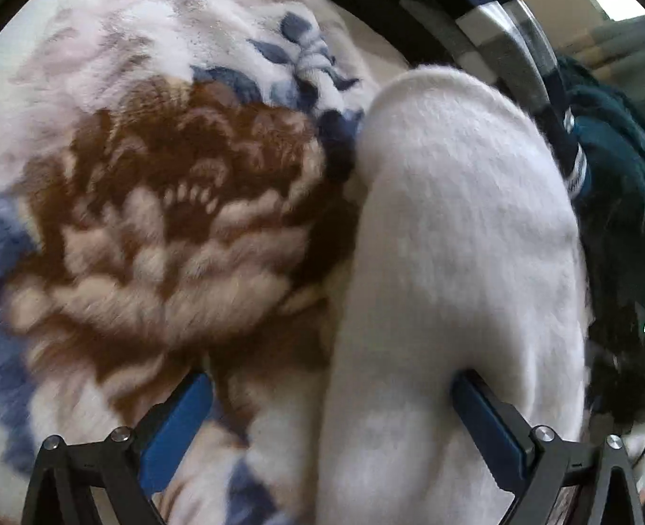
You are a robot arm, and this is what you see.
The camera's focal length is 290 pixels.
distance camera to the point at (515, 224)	4 inches
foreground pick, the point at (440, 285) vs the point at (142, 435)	The point at (142, 435)
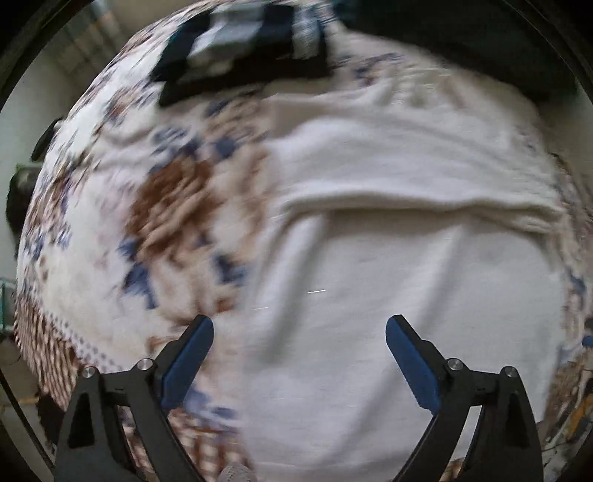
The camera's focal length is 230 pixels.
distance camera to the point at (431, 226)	7 inches
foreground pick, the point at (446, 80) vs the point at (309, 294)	The point at (309, 294)
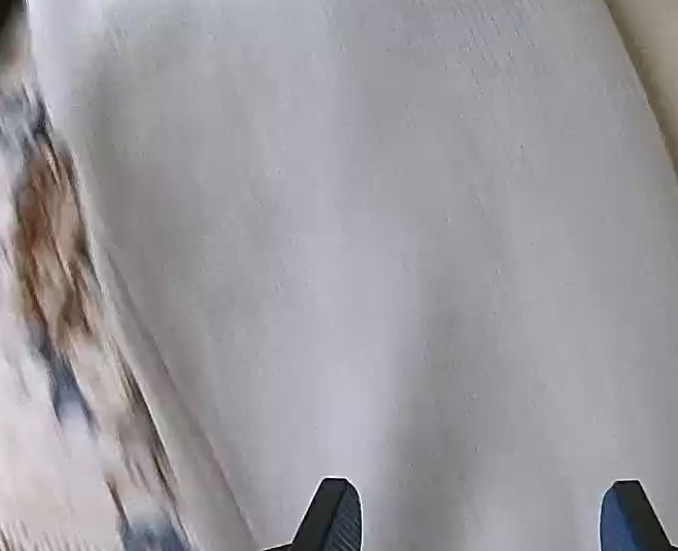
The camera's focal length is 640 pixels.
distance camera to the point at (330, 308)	9 inches
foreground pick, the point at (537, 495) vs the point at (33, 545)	The point at (537, 495)
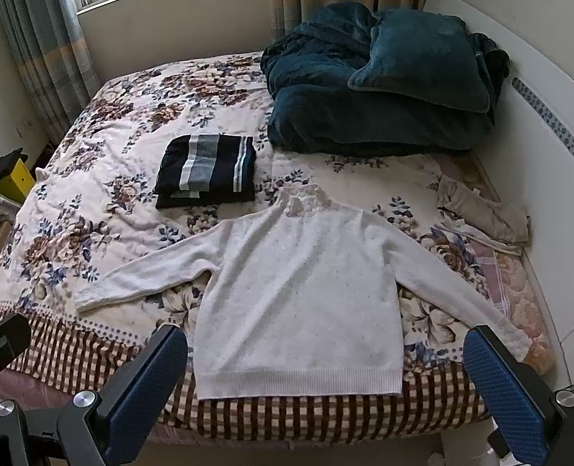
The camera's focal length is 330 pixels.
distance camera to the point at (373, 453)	40 inches
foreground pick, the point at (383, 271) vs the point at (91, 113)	The point at (383, 271)
